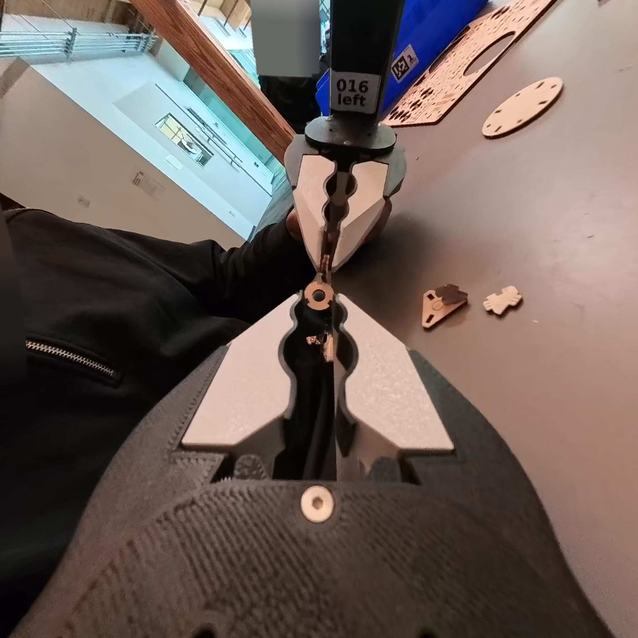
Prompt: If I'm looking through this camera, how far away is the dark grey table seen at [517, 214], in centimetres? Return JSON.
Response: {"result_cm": 16.8}

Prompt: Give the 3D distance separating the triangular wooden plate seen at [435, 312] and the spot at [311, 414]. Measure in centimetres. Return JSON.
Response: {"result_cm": 12.4}

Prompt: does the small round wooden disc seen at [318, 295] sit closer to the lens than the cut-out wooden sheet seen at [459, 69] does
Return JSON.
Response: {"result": true}

